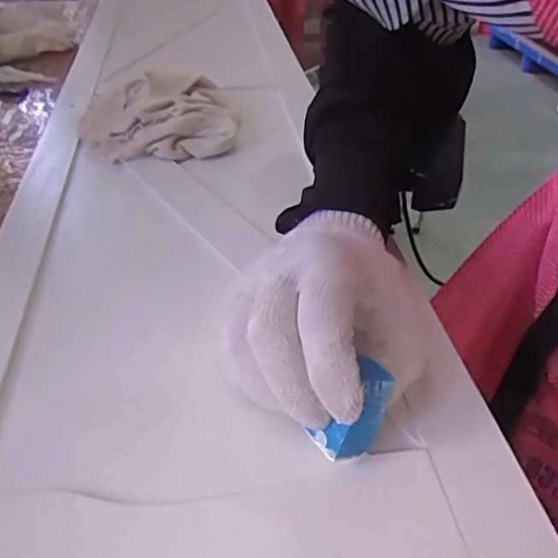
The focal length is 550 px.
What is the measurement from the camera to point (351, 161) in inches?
14.75

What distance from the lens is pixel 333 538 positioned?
235mm

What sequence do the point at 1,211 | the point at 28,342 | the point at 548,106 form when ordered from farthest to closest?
the point at 548,106 → the point at 1,211 → the point at 28,342

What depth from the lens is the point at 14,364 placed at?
311mm

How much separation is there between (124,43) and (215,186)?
16.85 inches

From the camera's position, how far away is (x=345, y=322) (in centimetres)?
24.0

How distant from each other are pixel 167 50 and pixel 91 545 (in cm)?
71.6

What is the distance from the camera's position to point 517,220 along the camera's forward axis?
44.0 cm

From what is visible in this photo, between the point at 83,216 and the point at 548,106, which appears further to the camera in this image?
the point at 548,106

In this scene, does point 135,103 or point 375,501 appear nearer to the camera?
point 375,501

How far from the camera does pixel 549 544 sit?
232mm

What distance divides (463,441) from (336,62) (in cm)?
25.9

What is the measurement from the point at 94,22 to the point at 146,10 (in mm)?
91

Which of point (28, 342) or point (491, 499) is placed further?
point (28, 342)

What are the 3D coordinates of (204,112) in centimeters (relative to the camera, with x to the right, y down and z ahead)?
(-7.2, -16.1, 53.4)

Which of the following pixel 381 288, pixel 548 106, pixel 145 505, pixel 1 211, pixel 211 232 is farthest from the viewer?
pixel 548 106

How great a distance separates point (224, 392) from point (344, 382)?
8.5cm

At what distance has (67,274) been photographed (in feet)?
1.26

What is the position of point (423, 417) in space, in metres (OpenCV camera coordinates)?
(0.074, 0.071, 0.282)

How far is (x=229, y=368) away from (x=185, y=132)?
0.29 m

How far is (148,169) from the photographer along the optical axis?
19.52 inches

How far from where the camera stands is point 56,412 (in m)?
0.29

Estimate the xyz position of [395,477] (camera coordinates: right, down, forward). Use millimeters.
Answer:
(55, 93, 257)
